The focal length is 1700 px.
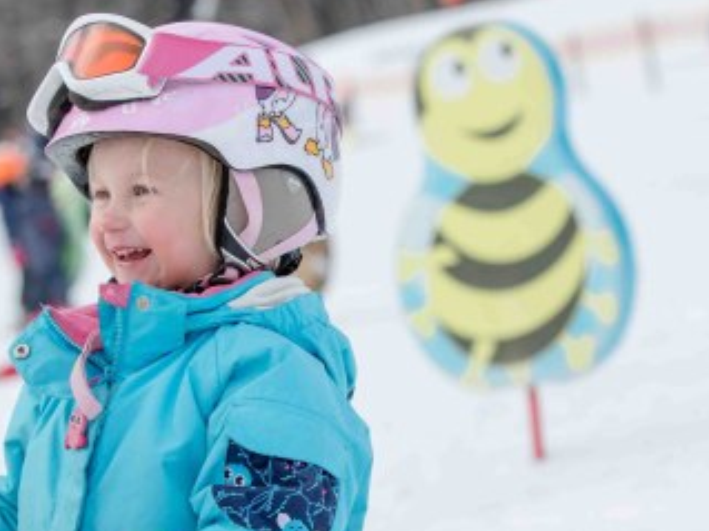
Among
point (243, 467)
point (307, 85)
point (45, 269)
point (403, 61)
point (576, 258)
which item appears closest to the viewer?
point (243, 467)

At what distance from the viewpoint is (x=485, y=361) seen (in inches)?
270

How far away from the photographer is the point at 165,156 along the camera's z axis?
2.52m

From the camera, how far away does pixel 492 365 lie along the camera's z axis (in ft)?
22.4

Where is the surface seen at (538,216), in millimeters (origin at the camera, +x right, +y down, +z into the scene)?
(707, -187, 6715)

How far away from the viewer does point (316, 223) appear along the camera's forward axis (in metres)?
2.70

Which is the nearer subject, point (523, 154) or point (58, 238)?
point (523, 154)

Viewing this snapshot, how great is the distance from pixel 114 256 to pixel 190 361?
25 centimetres

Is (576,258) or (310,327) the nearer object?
(310,327)

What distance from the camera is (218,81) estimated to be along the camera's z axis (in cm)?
251

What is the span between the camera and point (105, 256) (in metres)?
2.57

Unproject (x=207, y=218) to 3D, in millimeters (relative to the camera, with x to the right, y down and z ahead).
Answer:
(-218, -70, 2538)

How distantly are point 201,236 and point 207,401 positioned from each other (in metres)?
0.32

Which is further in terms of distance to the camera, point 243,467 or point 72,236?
point 72,236

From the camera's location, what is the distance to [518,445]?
282 inches

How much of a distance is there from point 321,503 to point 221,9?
60.5m

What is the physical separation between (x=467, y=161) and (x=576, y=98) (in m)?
20.0

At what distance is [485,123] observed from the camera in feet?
22.0

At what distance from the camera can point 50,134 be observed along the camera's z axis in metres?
2.68

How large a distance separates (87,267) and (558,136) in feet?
39.9

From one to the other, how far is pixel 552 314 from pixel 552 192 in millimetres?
478

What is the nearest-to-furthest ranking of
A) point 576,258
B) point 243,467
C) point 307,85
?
1. point 243,467
2. point 307,85
3. point 576,258

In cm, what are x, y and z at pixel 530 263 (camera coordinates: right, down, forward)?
(68, -1, 673)
